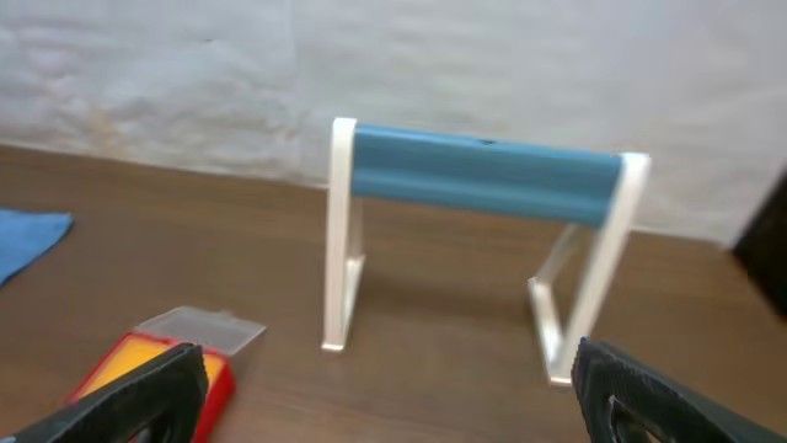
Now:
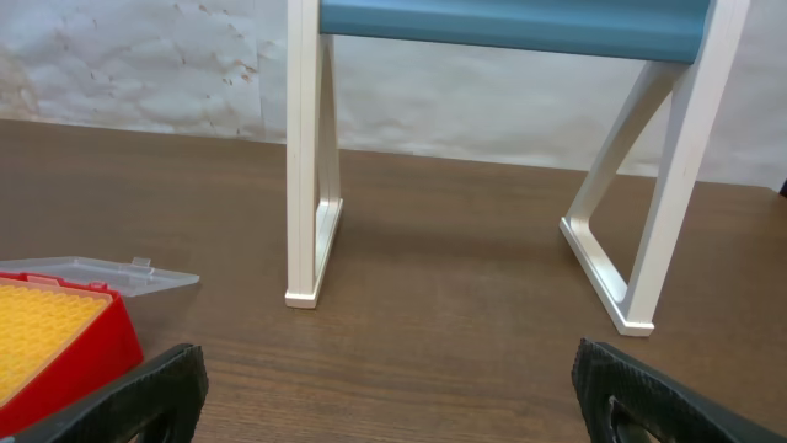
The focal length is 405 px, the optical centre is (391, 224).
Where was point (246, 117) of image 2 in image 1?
[288, 166]
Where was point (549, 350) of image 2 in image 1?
[497, 396]
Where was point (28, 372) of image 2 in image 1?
hidden
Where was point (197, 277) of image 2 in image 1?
[264, 327]
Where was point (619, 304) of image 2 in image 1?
[552, 362]
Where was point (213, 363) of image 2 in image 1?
[278, 395]
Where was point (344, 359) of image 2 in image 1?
[361, 397]
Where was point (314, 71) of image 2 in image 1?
[346, 221]
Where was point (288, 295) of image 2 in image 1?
[324, 346]
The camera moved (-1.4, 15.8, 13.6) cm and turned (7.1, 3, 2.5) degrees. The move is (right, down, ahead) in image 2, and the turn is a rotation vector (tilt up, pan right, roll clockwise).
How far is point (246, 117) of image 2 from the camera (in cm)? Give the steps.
In image 1: (288, 166)
Lens distortion: small
Without the rotation = (288, 166) rotated by (-7.1, -3, -2.5) degrees = (265, 221)
Disparity in y = 221 - 117 = 104 px
Pixels from centre = 221 - 224 = -3 px
Depth = (focal length * move down - pixels from centre * move ahead) / disparity = (405 * 15.8 - (-3) * 13.6) / 104 = (6399 - (-40.8)) / 104 = 6439.8 / 104 = 61.9 cm
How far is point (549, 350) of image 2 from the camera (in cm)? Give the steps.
In image 1: (497, 396)
Lens distortion: small
Without the rotation = (497, 396) rotated by (-7.1, -3, -2.5) degrees = (489, 451)
Disparity in y = 451 - 350 = 101 px
Pixels from centre = 451 - 224 = 227 px
Depth = (focal length * move down - pixels from centre * move ahead) / disparity = (405 * 15.8 - 227 * 13.6) / 101 = (6399 - 3087.2) / 101 = 3311.8 / 101 = 32.8 cm
